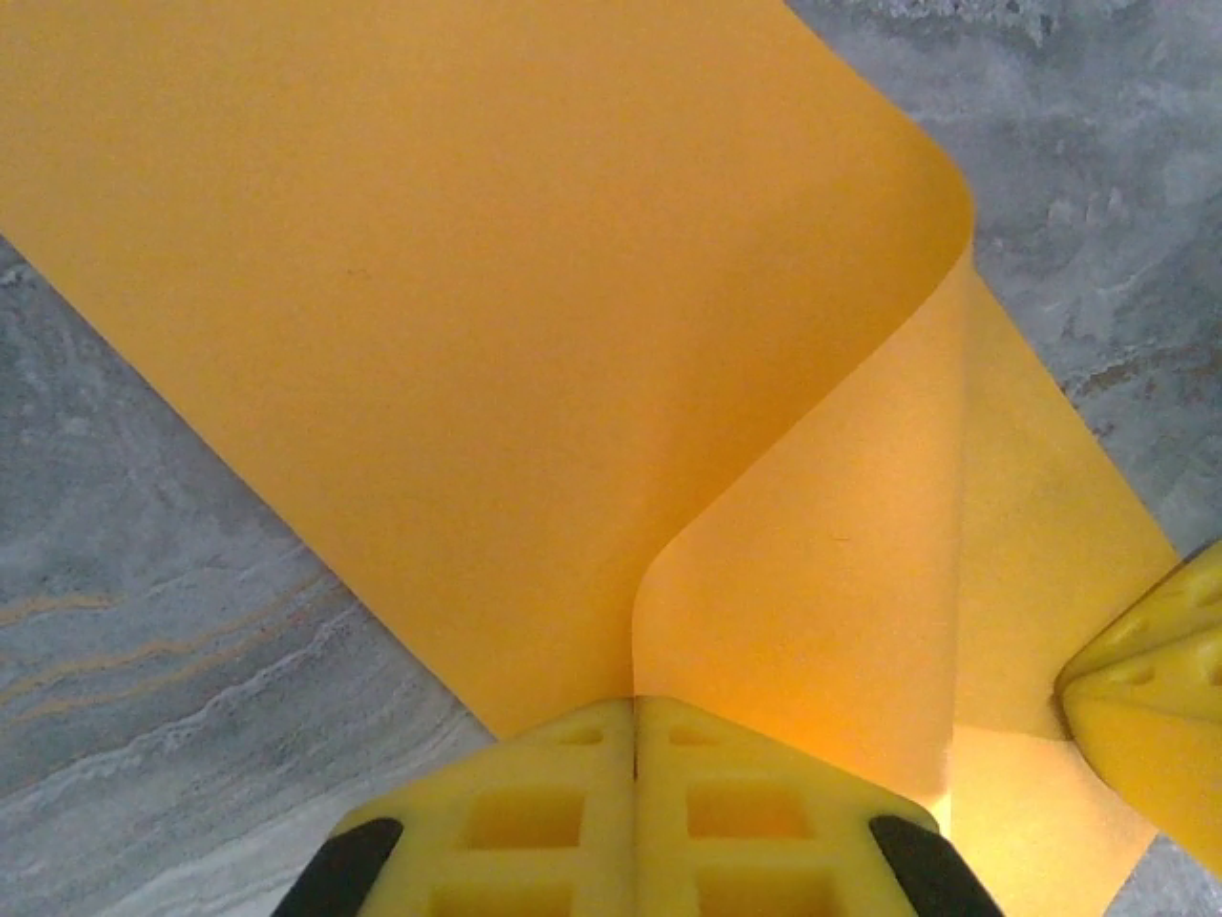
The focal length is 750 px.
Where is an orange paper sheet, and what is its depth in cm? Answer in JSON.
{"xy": [583, 314], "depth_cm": 9.8}
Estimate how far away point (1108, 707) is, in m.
0.105
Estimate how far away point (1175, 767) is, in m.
0.097
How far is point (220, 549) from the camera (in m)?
0.088
